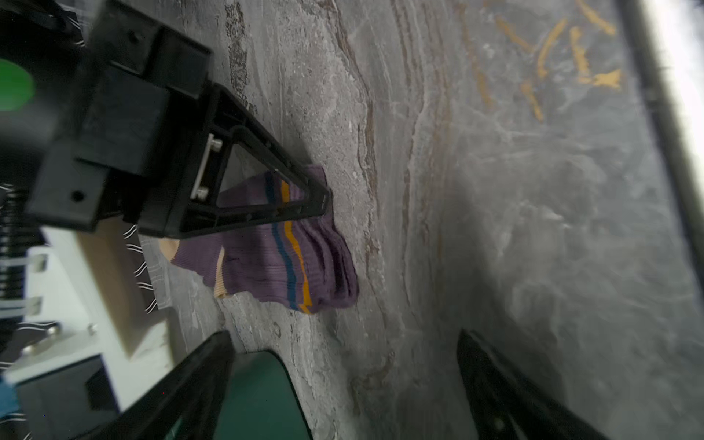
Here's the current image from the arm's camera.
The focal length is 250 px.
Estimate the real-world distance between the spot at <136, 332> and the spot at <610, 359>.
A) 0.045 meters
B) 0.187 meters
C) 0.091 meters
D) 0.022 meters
B

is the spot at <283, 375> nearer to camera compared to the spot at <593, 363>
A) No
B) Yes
A

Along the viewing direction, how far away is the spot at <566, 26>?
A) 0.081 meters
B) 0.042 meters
A

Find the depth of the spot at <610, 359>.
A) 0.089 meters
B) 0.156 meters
A

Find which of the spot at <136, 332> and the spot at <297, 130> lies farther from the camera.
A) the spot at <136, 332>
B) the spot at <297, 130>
B

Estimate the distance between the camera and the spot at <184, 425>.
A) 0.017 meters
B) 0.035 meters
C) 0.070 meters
C

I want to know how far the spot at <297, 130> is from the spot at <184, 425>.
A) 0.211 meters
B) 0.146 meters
B

